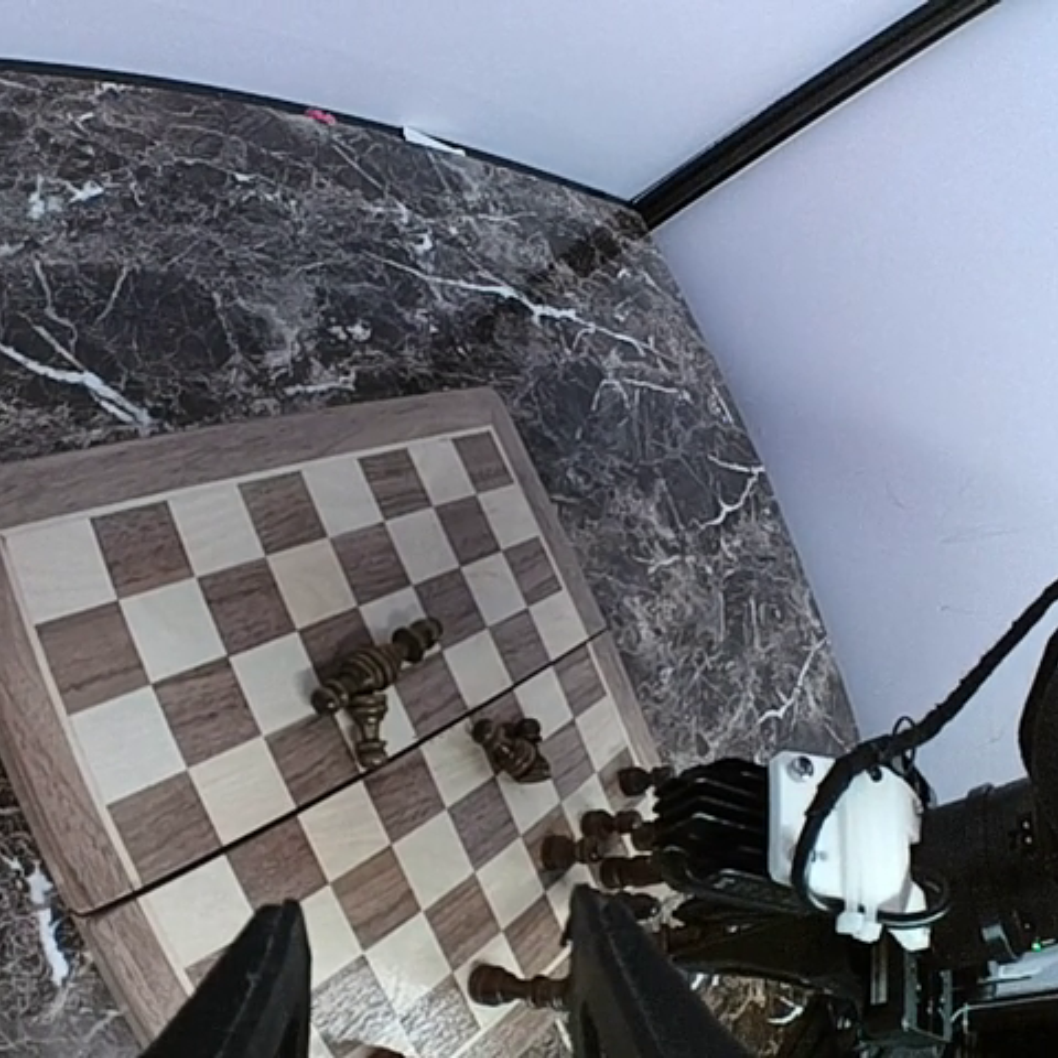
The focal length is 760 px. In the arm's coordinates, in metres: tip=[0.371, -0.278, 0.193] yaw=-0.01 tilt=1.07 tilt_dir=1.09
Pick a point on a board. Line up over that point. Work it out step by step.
Board: at (419, 882)
Going straight down, the gripper lands at: (118, 898)
Offset right in the image ≈ 0.116 m
Offset up in the image ≈ 0.011 m
Image right, in the arm's axes = (cos(yaw), sin(yaw)) = (cos(-0.01), sin(-0.01)) = (1.000, -0.010)
Image up, in the arm's axes = (-sin(yaw), cos(yaw)) = (0.010, 1.000)
Move = offset right × image right + offset up × image up = 0.116 × (1.000, -0.010) + 0.011 × (0.010, 1.000) = (0.116, 0.010) m
Goal = tip + move = (0.371, -0.278) + (0.116, 0.010) = (0.487, -0.268) m
Distance to move = √(0.116² + 0.010²) = 0.116 m
Lined up before the move (within 0.02 m)? 0.116 ≥ 0.02, so no
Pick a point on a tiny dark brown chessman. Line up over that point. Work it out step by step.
Tiny dark brown chessman: at (497, 986)
Going straight down, the gripper lands at: (118, 898)
Offset right in the image ≈ 0.145 m
Offset up in the image ≈ -0.032 m
Image right, in the arm's axes = (cos(yaw), sin(yaw)) = (cos(-0.01), sin(-0.01)) = (1.000, -0.010)
Image up, in the arm's axes = (-sin(yaw), cos(yaw)) = (0.010, 1.000)
Move = offset right × image right + offset up × image up = 0.145 × (1.000, -0.010) + (-0.032) × (0.010, 1.000) = (0.145, -0.033) m
Goal = tip + move = (0.371, -0.278) + (0.145, -0.033) = (0.516, -0.311) m
Distance to move = √(0.145² + (-0.033)²) = 0.149 m
Lined up before the move (within 0.02 m)? 0.149 ≥ 0.02, so no
